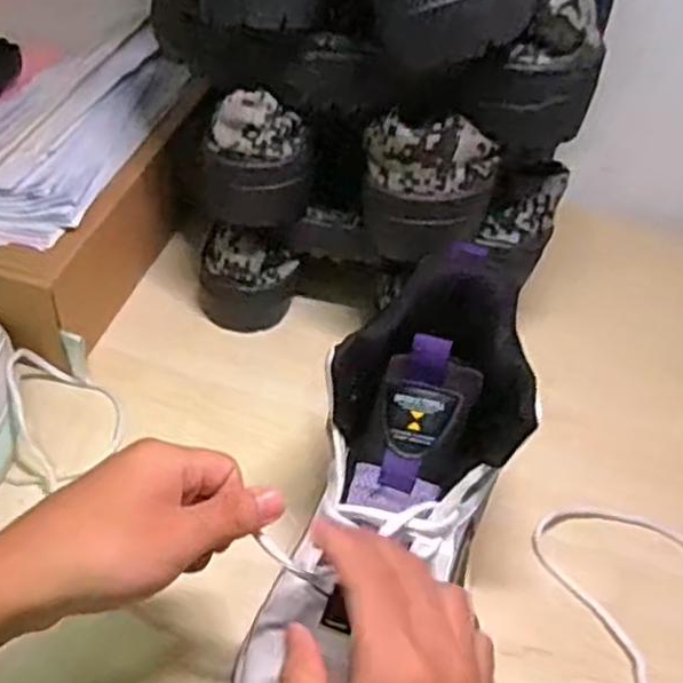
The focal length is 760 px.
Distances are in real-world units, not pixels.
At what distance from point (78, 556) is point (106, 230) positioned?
0.310m

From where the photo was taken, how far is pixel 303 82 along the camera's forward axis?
18.38 inches

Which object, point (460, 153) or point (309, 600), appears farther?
point (460, 153)

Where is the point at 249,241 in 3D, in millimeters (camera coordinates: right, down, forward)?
(-65, -66, 531)

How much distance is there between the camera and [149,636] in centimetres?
39.1

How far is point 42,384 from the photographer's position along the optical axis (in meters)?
0.500

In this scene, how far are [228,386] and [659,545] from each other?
0.290 metres

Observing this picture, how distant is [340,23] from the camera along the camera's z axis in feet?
1.473

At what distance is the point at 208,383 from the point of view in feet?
1.785

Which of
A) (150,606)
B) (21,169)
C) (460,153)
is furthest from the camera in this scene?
(21,169)

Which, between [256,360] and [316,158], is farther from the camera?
[256,360]

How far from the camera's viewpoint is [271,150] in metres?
0.472

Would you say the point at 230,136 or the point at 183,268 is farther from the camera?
the point at 183,268

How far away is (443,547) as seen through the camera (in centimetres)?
38.0

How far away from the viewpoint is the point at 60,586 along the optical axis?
10.48 inches

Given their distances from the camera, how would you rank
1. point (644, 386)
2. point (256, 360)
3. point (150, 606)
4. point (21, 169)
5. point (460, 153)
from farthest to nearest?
point (644, 386), point (256, 360), point (21, 169), point (460, 153), point (150, 606)

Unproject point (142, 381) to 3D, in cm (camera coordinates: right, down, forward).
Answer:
(-14.3, 2.9, 53.0)

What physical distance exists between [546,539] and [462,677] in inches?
8.16

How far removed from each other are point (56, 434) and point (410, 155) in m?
0.281

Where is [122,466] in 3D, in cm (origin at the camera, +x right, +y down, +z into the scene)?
(-9.1, 5.2, 30.2)

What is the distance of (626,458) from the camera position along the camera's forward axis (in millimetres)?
546

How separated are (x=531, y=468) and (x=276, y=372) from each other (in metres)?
0.185

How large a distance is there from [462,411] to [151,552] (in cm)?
18.8
